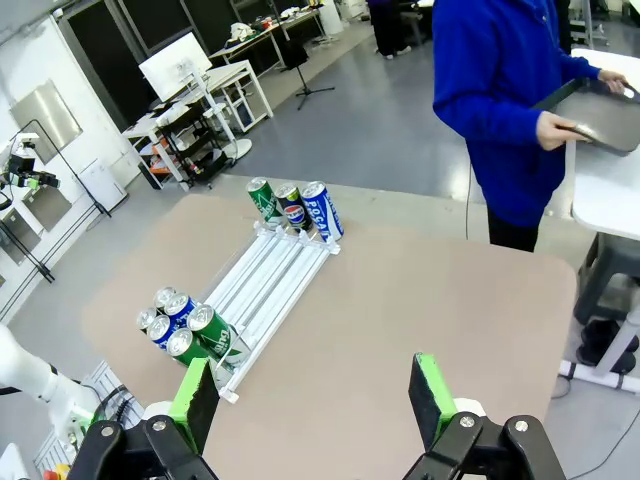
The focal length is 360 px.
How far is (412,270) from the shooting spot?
0.66m

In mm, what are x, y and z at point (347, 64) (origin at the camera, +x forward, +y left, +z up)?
(4441, -354, 2479)

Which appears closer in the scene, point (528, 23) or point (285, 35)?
point (528, 23)

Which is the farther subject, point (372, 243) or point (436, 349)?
point (372, 243)

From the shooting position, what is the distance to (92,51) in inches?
130.80

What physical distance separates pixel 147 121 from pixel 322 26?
11.838ft

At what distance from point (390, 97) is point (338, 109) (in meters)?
0.54

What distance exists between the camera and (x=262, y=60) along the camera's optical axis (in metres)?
4.91

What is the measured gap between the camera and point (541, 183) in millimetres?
811

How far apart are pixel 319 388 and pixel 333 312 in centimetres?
14.9

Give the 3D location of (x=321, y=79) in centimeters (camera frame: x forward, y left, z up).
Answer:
(430.4, -0.6, 217.0)

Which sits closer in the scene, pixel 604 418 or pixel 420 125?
pixel 604 418

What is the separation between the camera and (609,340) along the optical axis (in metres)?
1.05

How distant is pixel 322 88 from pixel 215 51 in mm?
1915

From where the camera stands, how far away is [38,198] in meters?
3.29

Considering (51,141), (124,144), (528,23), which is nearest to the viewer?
(528,23)

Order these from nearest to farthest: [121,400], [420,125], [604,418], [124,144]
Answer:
[121,400]
[604,418]
[420,125]
[124,144]

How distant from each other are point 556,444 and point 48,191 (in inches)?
192.72

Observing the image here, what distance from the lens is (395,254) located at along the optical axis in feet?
2.31

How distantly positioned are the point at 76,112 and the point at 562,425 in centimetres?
503.0

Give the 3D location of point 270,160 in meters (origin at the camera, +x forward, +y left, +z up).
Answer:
(3.198, 0.455, 0.805)

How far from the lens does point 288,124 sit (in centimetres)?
363.2

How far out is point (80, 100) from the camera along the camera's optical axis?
3.40 m
